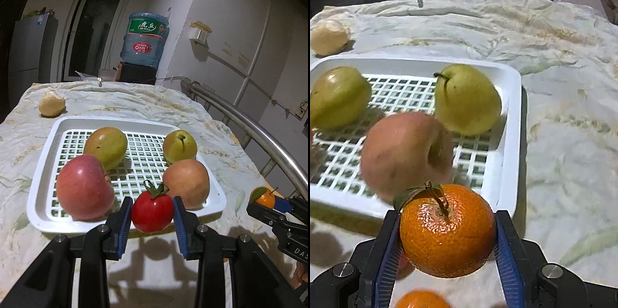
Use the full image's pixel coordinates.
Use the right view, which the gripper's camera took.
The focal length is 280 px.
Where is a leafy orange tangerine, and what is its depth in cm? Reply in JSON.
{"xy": [446, 236], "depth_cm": 9.5}
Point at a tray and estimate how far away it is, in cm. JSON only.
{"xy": [513, 133], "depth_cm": 26.6}
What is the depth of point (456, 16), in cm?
57.0
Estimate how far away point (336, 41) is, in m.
0.485
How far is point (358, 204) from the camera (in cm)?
20.9
